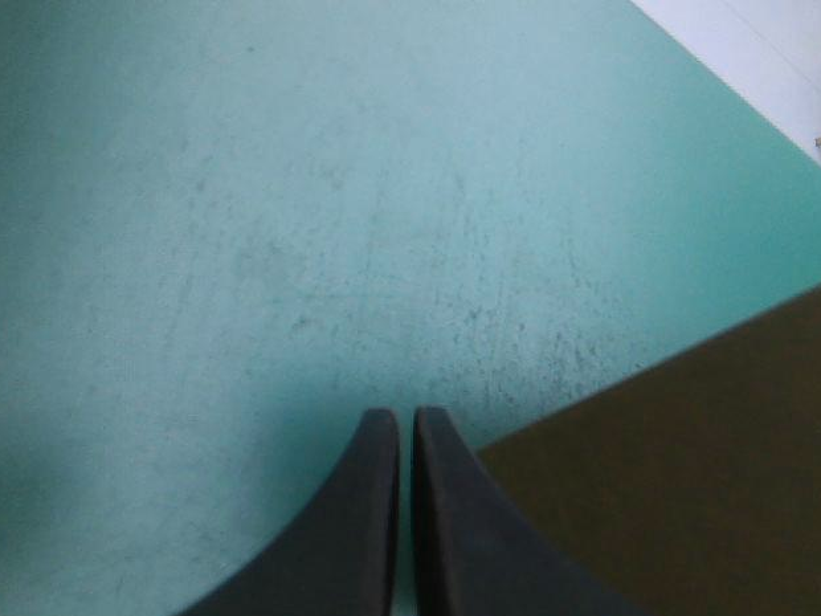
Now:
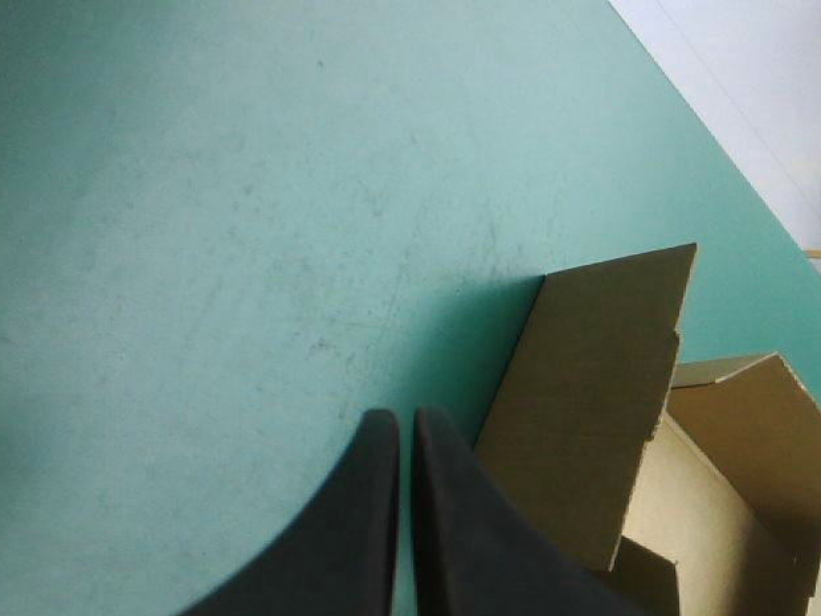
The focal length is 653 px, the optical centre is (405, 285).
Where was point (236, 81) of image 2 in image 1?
[169, 83]
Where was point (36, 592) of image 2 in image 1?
[65, 593]
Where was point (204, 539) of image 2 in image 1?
[219, 520]
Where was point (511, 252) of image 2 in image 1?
[482, 199]
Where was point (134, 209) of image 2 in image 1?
[91, 224]
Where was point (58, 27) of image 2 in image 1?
out of view
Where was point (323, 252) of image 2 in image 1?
[288, 232]
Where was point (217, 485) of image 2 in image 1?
[223, 469]
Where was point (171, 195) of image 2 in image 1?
[125, 204]
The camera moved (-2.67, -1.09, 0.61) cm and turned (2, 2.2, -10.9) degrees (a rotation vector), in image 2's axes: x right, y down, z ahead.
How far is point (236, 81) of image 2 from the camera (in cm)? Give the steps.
In image 1: (169, 83)
Lens distortion: small
Corrected for the turn = (169, 83) rotated by (-2, -2.2, 10.9) degrees = (184, 62)
Parallax in x = 184 − 236 = -52 px
Pixels from centre = 184 − 405 = -221 px
Depth = (focal length × move right − pixels from centre × move ahead) ÷ parallax = (653 × (-2.67) − (-221) × 0.61) ÷ (-52) = (-1743.51 − (-134.81)) ÷ (-52) = -1608.7 ÷ (-52) = 30.9 cm
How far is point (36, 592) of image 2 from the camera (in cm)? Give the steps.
In image 1: (65, 593)
Lens distortion: small
Corrected for the turn = (65, 593) rotated by (-2, -2.2, 10.9) degrees = (-30, 553)
Parallax in x = -30 − 36 = -66 px
Pixels from centre = -30 − 405 = -435 px
Depth = (focal length × move right − pixels from centre × move ahead) ÷ parallax = (653 × (-2.67) − (-435) × 0.61) ÷ (-66) = (-1743.51 − (-265.35)) ÷ (-66) = -1478.16 ÷ (-66) = 22.4 cm
